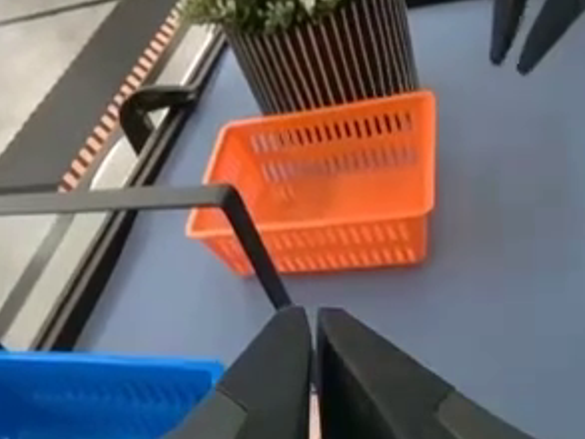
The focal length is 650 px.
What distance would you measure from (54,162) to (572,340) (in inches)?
73.35

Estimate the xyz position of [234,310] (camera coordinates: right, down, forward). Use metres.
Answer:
(-0.040, 0.061, 0.433)

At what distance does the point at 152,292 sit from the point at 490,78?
0.315 meters

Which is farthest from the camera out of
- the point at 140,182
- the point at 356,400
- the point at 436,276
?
the point at 140,182

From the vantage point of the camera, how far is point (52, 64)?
266.7cm

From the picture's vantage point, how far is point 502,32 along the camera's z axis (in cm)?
29.4

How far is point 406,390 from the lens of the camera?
7.5cm

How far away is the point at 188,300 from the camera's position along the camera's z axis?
45.0cm

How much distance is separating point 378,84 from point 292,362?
1.321ft

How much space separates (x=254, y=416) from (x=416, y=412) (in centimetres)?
1.7

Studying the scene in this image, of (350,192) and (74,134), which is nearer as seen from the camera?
(350,192)

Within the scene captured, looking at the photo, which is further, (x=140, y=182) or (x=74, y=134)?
(x=74, y=134)

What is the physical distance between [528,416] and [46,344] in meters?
0.307

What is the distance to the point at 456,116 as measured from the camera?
1.673 feet

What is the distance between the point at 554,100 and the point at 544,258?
15.3cm

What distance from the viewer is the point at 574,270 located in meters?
0.384

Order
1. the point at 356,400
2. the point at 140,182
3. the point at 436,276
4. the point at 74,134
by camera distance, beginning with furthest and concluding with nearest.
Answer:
the point at 74,134 → the point at 140,182 → the point at 436,276 → the point at 356,400

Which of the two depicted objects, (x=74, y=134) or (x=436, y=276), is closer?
(x=436, y=276)

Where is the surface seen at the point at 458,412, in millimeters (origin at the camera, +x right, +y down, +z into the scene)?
(18, 21, 70)

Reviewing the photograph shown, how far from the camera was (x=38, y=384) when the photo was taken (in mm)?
315

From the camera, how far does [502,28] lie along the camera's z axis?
0.293 meters

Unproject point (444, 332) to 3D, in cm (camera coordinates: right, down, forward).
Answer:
(8.7, 6.5, 37.9)

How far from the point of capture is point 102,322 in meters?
0.458
